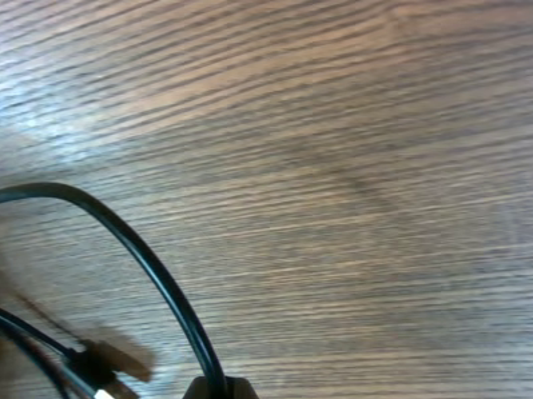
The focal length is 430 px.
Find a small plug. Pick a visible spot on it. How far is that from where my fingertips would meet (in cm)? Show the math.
Where the fingertips would meet: at (221, 398), depth ≈ 9.5 cm
Small plug: at (88, 371), depth ≈ 16.6 cm
Ahead = object depth - fingertip depth = 16.6 - 9.5 = 7.1 cm
Right of the fingertips ≈ -5.1 cm
Down from the fingertips ≈ 1.6 cm
Total distance = √(ahead² + right² + down²) = √(7.1² + (-5.1)² + 1.6²) = 8.9 cm
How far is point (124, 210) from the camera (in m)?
0.15
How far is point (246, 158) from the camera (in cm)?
13.4
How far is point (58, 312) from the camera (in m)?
0.17
